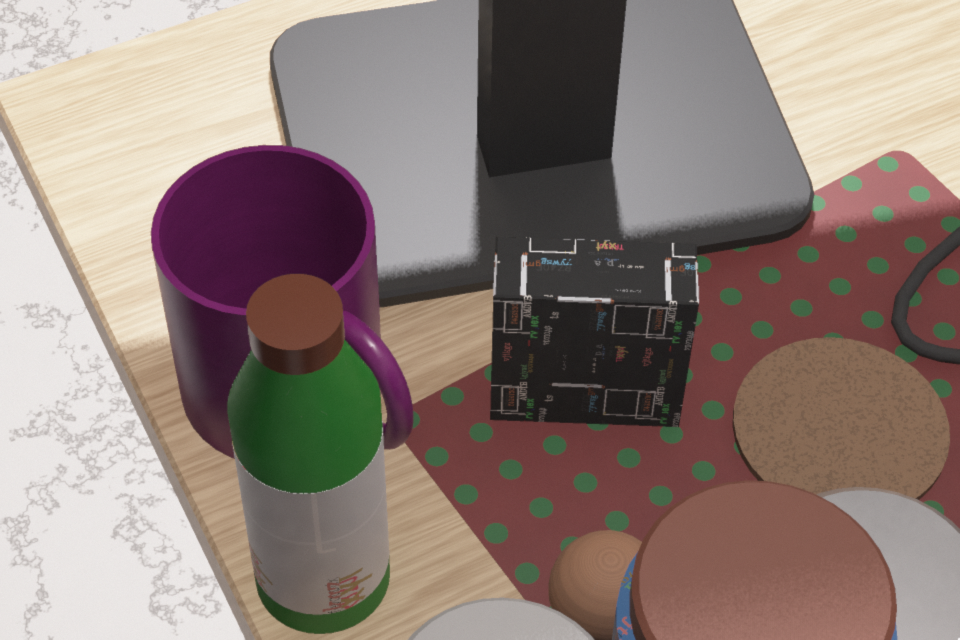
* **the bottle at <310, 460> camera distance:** 24 in
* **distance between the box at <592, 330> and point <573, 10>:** 5 in
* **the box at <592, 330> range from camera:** 28 in
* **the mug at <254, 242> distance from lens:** 30 in
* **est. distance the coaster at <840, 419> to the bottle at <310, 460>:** 10 in
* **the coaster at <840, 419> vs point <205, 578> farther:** Point <205, 578>
